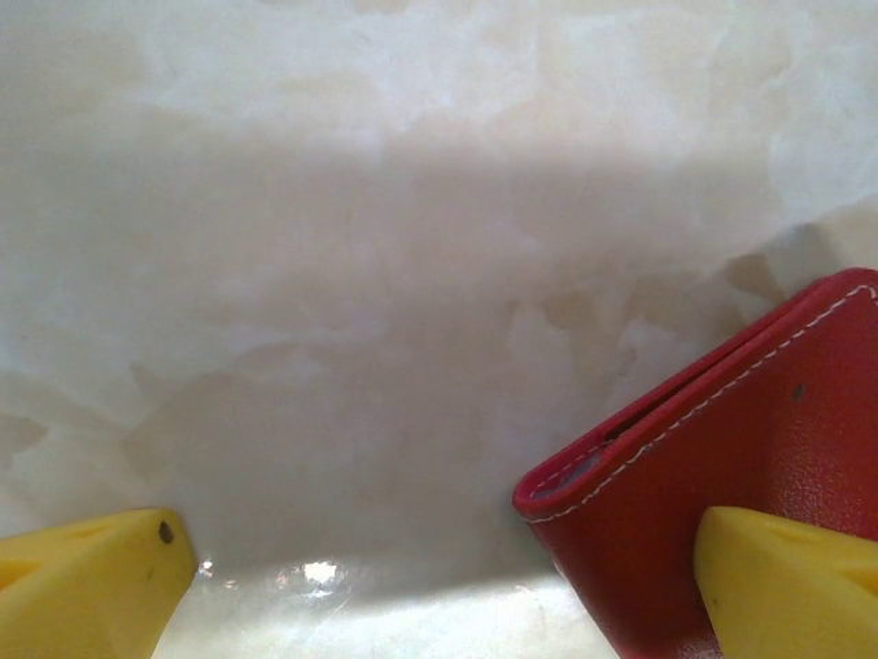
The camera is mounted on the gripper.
Work out how the tool tip must move in its own frame to touch the red leather. A rough figure will do. right: 6 cm, up: 2 cm, forward: 1 cm
